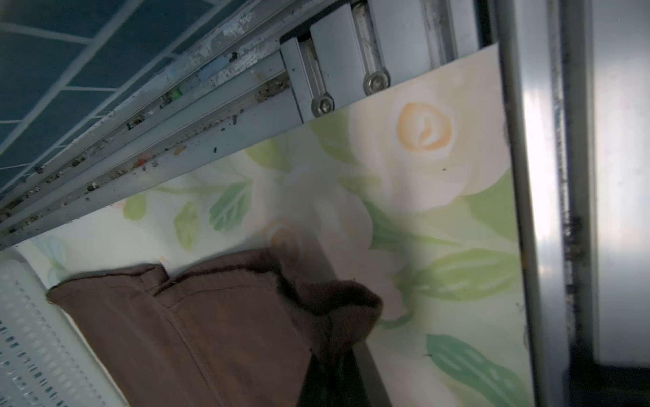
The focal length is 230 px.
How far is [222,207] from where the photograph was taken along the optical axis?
15.3cm

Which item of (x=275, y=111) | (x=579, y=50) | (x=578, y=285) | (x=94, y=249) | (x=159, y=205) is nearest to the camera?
(x=579, y=50)

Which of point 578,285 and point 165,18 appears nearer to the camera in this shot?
point 578,285

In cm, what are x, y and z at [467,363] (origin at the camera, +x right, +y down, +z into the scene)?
(7.5, 7.8, 12.5)

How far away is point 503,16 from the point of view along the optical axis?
83mm

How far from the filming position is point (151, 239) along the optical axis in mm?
193

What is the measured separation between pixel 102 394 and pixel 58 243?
22.3 cm

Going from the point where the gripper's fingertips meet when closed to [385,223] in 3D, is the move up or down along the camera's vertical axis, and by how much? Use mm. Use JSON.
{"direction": "up", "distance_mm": 45}

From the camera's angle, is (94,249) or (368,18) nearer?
(368,18)

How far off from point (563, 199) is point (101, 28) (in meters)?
0.245

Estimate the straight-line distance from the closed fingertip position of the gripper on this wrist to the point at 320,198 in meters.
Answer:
0.065

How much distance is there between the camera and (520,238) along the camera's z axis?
0.328 ft

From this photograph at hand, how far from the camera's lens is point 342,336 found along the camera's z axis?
0.088 metres

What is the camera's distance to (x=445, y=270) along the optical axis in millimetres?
114

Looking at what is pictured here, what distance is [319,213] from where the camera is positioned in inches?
5.05

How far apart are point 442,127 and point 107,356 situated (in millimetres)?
446

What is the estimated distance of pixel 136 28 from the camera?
0.138 m

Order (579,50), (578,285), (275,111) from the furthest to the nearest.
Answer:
(275,111) → (578,285) → (579,50)

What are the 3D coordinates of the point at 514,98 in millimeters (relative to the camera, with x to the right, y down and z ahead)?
(69, -40, 86)

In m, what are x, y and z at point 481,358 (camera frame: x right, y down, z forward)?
(0.081, 0.073, 0.122)

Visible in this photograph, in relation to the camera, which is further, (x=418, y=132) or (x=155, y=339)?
(x=155, y=339)

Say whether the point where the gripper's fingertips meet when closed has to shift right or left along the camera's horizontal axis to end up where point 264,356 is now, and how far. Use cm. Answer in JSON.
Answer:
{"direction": "left", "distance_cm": 5.0}

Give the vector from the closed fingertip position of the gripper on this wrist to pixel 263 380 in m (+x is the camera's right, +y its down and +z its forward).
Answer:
(-0.053, 0.078, 0.092)

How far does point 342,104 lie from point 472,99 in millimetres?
60

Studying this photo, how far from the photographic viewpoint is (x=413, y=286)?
0.122m

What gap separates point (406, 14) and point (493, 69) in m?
0.045
